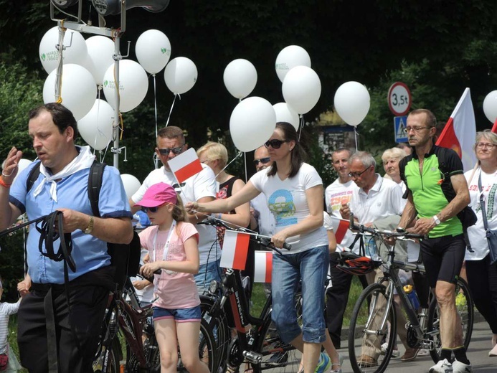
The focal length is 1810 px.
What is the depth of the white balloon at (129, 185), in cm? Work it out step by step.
Edge pixels: (122, 174), (130, 198)
Physical span: about 25.2 cm
Span in the image = sqrt((130 - 122)^2 + (198 - 174)^2) = 25 px
Distance = focal length * physical span / span in the image = 1810 * 25.2 / 25 = 1824.5 cm
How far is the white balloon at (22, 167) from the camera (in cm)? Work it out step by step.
Edge pixels: (15, 177), (31, 161)
Physical span: about 20.6 cm
Span in the image = sqrt((31 - 15)^2 + (177 - 161)^2) = 23 px
Distance = focal length * physical span / span in the image = 1810 * 20.6 / 23 = 1621.1 cm
